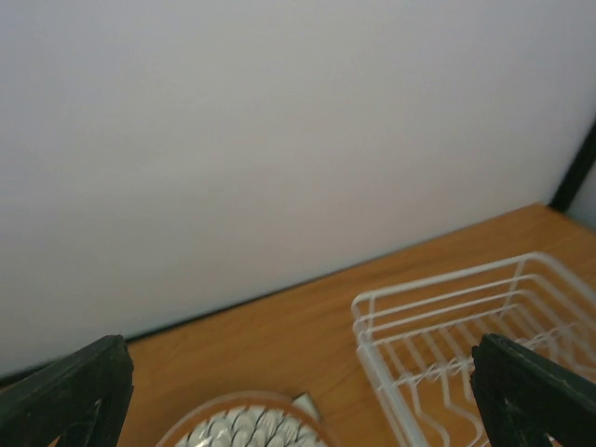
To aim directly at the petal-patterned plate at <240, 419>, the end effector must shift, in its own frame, down.
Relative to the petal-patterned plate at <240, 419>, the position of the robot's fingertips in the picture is higher.
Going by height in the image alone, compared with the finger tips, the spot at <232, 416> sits lower.
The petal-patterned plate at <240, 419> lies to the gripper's left.
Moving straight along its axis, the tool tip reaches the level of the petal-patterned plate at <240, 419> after 19.5 centimeters.
